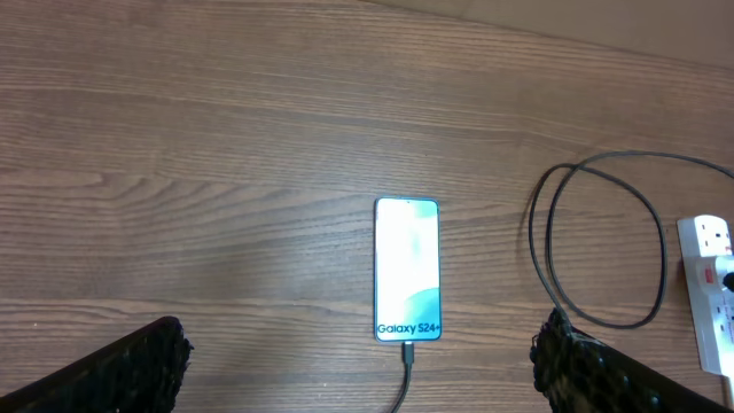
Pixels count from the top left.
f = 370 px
Question: How wide is the phone @ [406, 216], so I know how far to open the claw?
Answer: 7.4 centimetres

Question: Depth estimate for the phone @ [406, 216], please.
Answer: 42.6 centimetres

